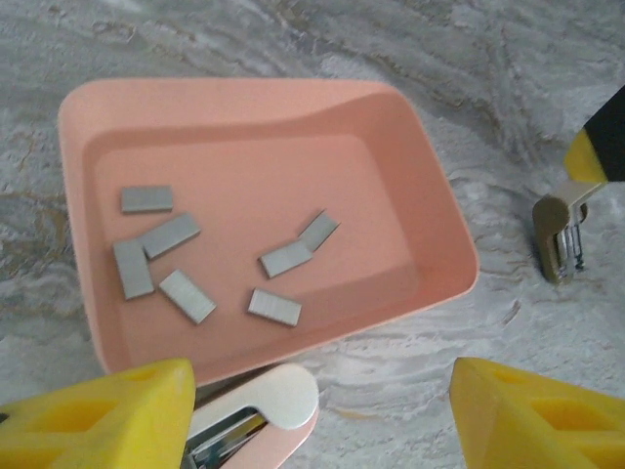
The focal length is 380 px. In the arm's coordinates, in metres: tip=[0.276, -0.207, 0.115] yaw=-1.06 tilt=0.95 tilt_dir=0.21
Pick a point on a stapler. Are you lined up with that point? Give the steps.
Stapler: at (263, 420)
Going straight down, the gripper lands at: (252, 394)
Error right in the picture: about 0.005 m
Error up in the picture: about -0.010 m
Picture right, in the arm's axes = (cos(yaw), sin(yaw)) = (cos(-1.06), sin(-1.06)) = (0.489, -0.872)
Picture up, in the arm's axes = (-sin(yaw), cos(yaw)) = (0.872, 0.489)
Move = error right * picture right + error up * picture up = 0.005 * (0.489, -0.872) + (-0.010) * (0.872, 0.489) = (-0.006, -0.009) m
Target = tip + move = (0.276, -0.207) + (-0.006, -0.009) = (0.270, -0.216) m
Length of the move = sqrt((-0.006)^2 + (-0.009)^2) = 0.011 m
Lined up (within 0.02 m)? 0.011 < 0.02, so yes
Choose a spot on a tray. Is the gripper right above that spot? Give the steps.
Tray: at (244, 88)
Going straight down, the gripper lands at: (252, 394)
Error right in the picture: about -0.020 m
Error up in the picture: about 0.140 m
Picture right, in the arm's axes = (cos(yaw), sin(yaw)) = (cos(-1.06), sin(-1.06)) = (0.489, -0.872)
Picture up, in the arm's axes = (-sin(yaw), cos(yaw)) = (0.872, 0.489)
Move = error right * picture right + error up * picture up = -0.020 * (0.489, -0.872) + 0.140 * (0.872, 0.489) = (0.112, 0.086) m
Target = tip + move = (0.276, -0.207) + (0.112, 0.086) = (0.388, -0.121) m
Length of the move = sqrt(0.112^2 + 0.086^2) = 0.141 m
Lined up (within 0.02 m)? 0.141 >= 0.02, so no
